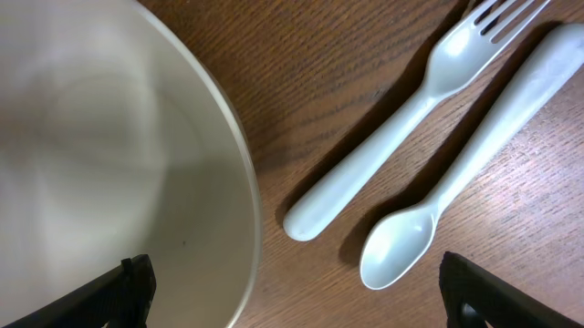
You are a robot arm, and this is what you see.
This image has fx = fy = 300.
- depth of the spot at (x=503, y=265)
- 18 centimetres
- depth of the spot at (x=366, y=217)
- 17 centimetres
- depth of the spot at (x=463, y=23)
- 13 centimetres
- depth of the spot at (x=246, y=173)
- 9 centimetres
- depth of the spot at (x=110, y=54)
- 14 centimetres
